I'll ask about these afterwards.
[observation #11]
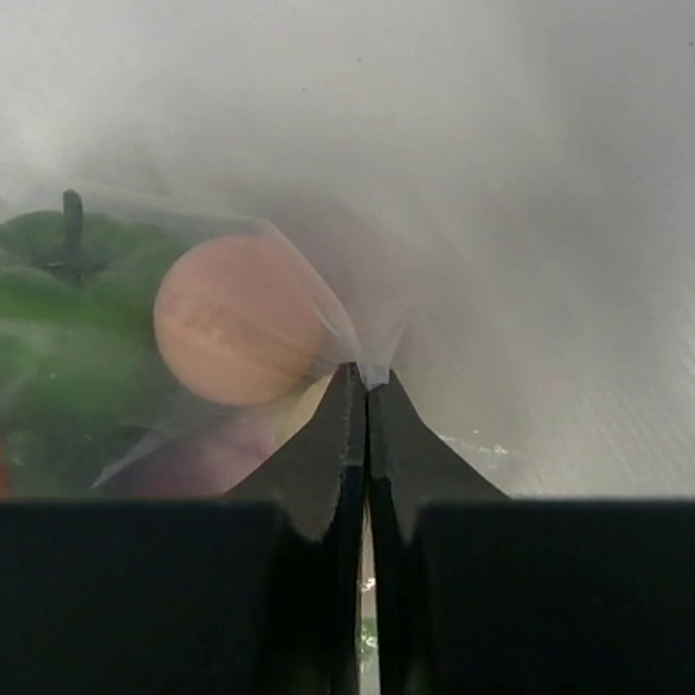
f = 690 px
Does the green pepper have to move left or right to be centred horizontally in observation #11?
right
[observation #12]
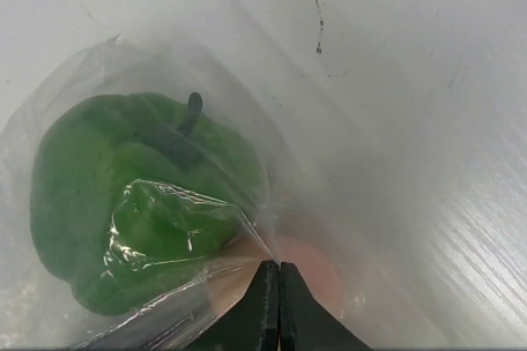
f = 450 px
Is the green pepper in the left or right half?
left
